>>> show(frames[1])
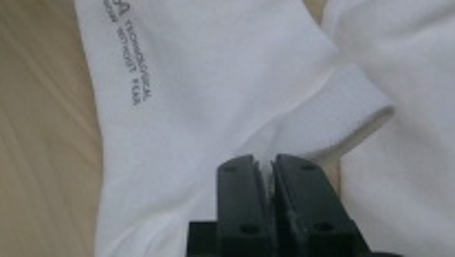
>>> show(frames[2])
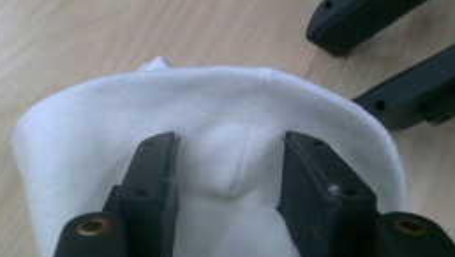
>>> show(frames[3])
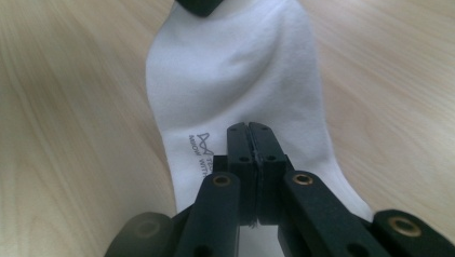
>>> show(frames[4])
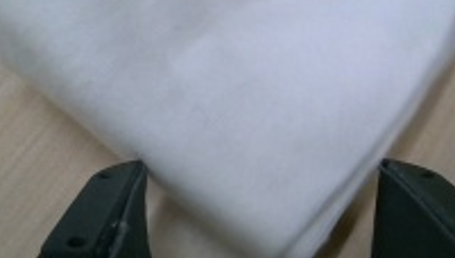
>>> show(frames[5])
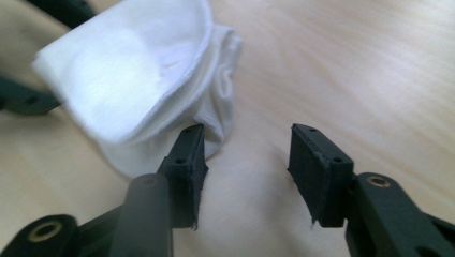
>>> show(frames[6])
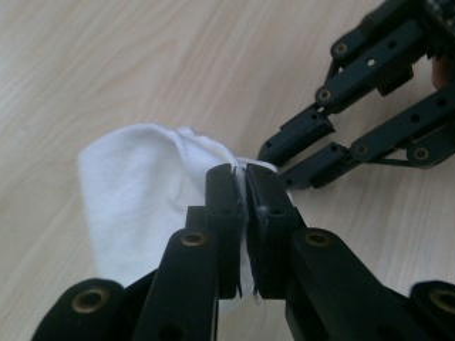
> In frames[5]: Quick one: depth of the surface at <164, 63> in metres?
approx. 0.093 meters
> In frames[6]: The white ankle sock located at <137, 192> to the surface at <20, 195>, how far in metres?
approx. 0.077 meters
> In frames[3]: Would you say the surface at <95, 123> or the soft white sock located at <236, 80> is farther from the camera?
the surface at <95, 123>
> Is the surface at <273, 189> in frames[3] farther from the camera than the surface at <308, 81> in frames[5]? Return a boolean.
false
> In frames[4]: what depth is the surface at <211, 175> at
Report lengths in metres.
approx. 0.086 meters
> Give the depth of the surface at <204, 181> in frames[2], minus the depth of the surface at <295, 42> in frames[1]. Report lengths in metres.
-0.049 meters
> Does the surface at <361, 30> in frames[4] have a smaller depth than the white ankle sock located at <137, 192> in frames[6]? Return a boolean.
true
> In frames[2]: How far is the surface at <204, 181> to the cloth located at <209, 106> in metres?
approx. 0.019 meters
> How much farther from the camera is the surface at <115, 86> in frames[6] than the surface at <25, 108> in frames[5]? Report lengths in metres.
0.095 meters
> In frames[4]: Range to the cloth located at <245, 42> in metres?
approx. 0.094 meters
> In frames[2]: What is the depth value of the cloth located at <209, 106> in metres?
approx. 0.090 meters
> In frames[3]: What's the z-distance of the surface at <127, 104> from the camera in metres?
approx. 0.157 meters
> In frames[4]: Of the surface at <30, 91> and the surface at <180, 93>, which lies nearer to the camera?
the surface at <180, 93>
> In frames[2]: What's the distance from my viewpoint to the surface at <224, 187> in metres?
approx. 0.095 meters
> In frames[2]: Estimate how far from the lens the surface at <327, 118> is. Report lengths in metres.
approx. 0.089 meters
